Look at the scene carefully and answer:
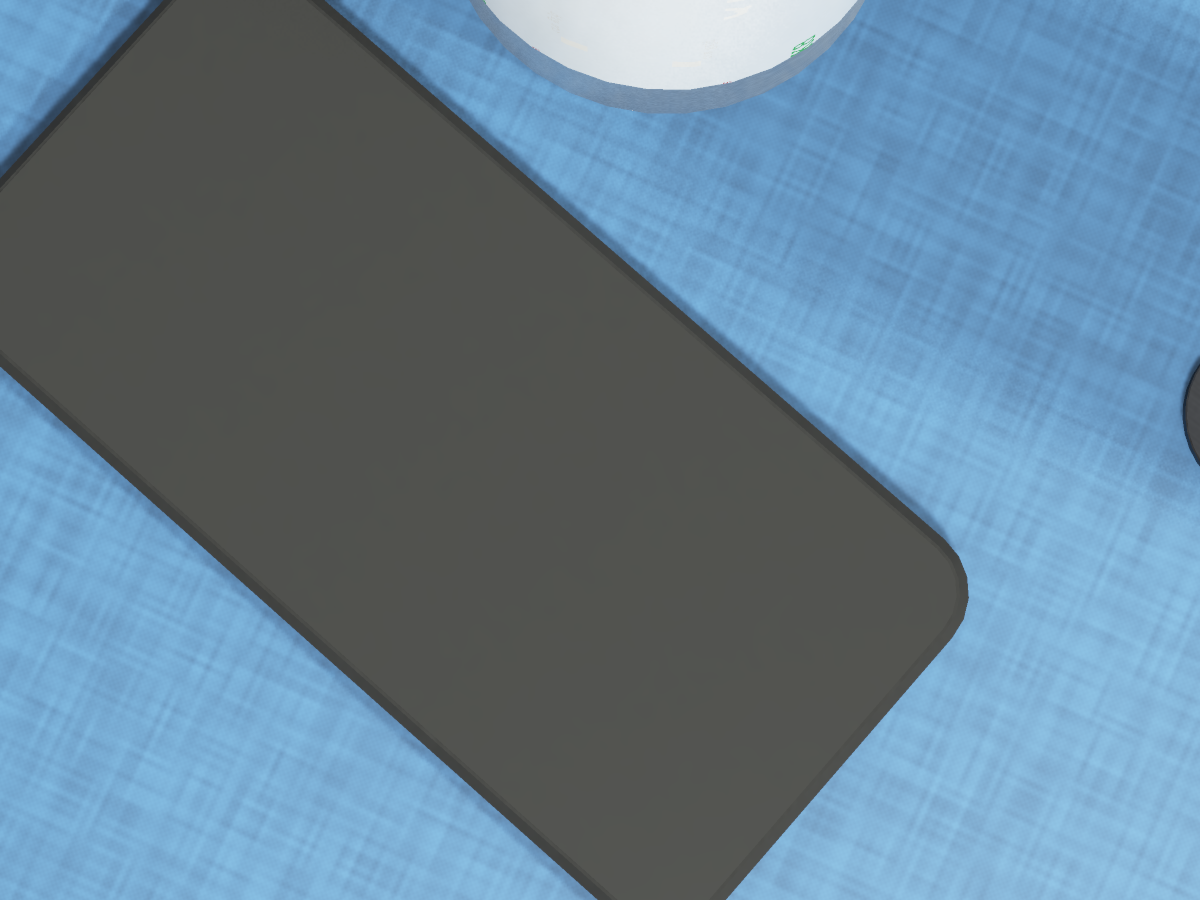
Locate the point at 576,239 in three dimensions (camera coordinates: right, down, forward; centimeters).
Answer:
(-0.3, -3.1, 33.4)

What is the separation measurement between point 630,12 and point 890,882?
0.131m

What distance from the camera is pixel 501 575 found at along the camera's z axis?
330mm

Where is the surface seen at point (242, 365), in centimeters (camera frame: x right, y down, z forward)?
(-5.2, -1.2, 33.3)

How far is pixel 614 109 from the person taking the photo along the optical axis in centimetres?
34.4

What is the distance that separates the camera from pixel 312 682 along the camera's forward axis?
13.25 inches

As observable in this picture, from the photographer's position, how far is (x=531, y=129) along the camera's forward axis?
344 millimetres

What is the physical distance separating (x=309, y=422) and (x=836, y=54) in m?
0.096

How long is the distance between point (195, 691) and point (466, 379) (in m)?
0.061

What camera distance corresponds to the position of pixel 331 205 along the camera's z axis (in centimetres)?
33.5

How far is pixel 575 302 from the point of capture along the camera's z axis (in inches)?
13.12

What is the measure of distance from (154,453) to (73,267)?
3.0 centimetres

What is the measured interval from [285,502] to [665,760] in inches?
2.59

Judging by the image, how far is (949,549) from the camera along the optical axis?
33.1cm

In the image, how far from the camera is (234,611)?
0.338 metres

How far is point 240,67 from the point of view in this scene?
336 millimetres

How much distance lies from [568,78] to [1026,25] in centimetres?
7.0

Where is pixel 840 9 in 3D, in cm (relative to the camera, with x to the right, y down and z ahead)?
(3.4, -6.2, 32.2)
